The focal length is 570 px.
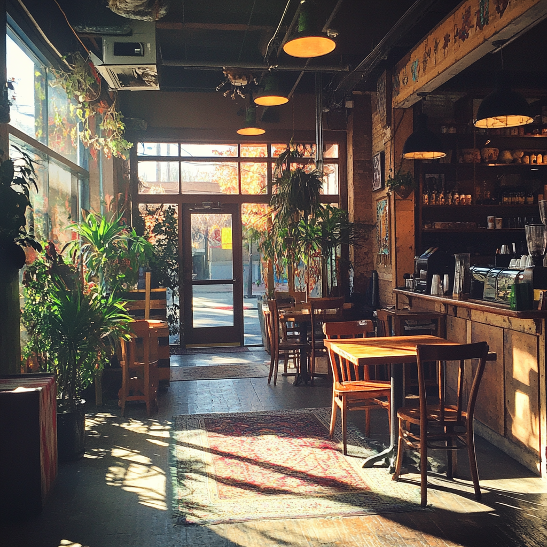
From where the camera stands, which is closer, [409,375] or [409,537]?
[409,537]

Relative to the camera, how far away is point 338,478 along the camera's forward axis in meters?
3.68

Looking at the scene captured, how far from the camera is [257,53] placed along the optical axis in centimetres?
760

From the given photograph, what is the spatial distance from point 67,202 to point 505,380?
15.6ft

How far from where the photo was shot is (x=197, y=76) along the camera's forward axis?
27.3 feet

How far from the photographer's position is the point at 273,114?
870 cm

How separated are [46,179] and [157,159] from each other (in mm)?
3316

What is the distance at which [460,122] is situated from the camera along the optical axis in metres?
7.71

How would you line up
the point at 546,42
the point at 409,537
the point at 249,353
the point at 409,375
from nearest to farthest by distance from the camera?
the point at 409,537, the point at 409,375, the point at 546,42, the point at 249,353

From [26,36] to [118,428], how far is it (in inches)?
134

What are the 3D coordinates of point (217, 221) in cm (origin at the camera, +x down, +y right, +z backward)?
(-82, -88, -891)

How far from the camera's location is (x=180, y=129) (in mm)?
8578

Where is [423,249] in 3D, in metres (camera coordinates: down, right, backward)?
(-0.32, 2.02, -7.67)

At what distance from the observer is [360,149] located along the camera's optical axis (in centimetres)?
851

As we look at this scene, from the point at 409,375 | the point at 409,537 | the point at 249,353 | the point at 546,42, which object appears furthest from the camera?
the point at 249,353

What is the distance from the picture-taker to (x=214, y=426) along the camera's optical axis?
4887 mm

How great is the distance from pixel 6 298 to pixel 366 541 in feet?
9.34

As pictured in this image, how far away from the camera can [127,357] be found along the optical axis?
17.5 feet

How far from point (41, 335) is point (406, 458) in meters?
2.98

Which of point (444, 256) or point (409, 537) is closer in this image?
point (409, 537)

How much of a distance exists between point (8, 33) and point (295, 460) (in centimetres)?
396

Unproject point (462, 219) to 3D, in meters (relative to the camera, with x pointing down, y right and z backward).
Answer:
(-0.75, 2.63, -7.93)

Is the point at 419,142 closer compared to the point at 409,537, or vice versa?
the point at 409,537
